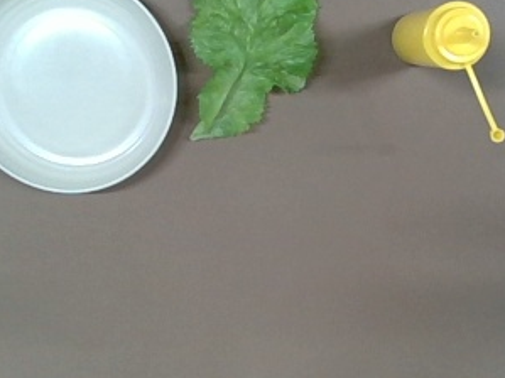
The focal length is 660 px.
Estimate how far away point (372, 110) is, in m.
0.609
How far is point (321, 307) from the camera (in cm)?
64.4
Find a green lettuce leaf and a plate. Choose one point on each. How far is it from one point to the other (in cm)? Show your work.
Green lettuce leaf: pixel (255, 10), depth ≈ 57.4 cm
Plate: pixel (65, 63), depth ≈ 59.6 cm
Difference in the image plane ≈ 18.0 cm
Depth difference = 59.6 − 57.4 = 2.2 cm
Straight-line distance = √(difference in the image plane² + depth difference²) = √(18.0² + 2.2²) = 18.1 cm
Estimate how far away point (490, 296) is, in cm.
64.1
